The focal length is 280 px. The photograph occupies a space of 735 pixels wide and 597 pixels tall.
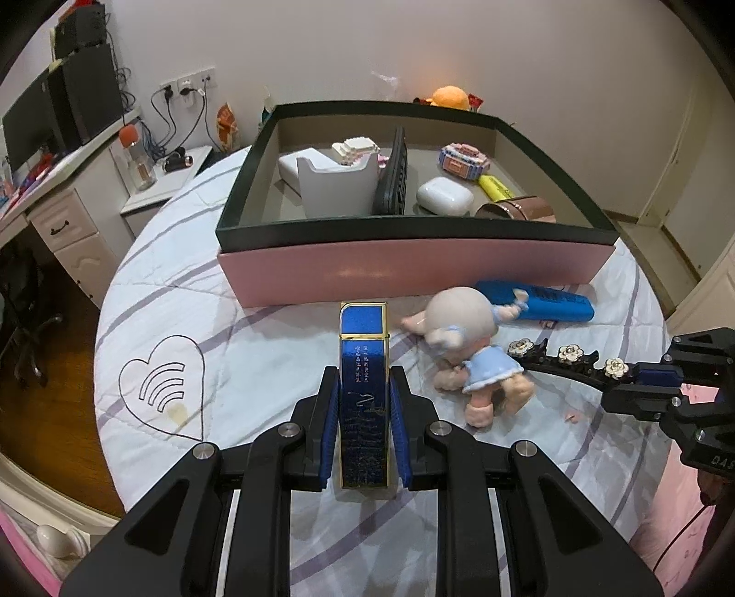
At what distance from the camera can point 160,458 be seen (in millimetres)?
102

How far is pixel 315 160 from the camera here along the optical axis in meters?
0.22

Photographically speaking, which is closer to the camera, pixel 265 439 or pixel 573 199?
pixel 265 439

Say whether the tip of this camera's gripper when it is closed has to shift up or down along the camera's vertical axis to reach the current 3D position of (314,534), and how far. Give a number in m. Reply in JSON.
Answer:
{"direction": "down", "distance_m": 0.068}

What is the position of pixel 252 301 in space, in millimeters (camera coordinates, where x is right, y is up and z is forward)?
(-65, 0, 160)

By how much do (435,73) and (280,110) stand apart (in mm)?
1014

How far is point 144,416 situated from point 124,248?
994 mm

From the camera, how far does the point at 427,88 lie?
2.970 ft

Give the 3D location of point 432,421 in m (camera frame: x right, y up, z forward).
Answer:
(0.023, -0.039, 0.084)

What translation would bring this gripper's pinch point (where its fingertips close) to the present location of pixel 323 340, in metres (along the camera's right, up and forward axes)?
(-0.020, 0.014, 0.022)

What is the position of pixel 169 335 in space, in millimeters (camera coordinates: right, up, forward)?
(-118, -21, 145)

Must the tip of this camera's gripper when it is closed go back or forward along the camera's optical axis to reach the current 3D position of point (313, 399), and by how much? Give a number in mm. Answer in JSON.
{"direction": "back", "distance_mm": 33}

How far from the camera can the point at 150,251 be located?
0.615ft

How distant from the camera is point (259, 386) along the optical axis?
13.4cm

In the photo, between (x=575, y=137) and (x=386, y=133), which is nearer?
(x=386, y=133)

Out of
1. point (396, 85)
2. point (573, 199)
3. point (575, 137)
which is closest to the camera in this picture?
point (573, 199)

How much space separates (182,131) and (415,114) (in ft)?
3.58

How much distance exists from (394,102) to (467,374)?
0.977 feet

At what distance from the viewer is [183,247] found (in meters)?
0.19

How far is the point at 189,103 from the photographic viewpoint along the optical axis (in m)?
0.75

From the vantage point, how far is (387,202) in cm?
16.2

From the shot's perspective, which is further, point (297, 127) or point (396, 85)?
point (396, 85)

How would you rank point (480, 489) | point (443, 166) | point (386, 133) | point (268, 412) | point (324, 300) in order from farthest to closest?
1. point (386, 133)
2. point (443, 166)
3. point (324, 300)
4. point (268, 412)
5. point (480, 489)

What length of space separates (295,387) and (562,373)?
14.2 cm

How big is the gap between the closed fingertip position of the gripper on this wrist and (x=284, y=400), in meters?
0.04

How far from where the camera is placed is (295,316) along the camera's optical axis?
0.529ft

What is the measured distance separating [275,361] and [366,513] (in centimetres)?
9.0
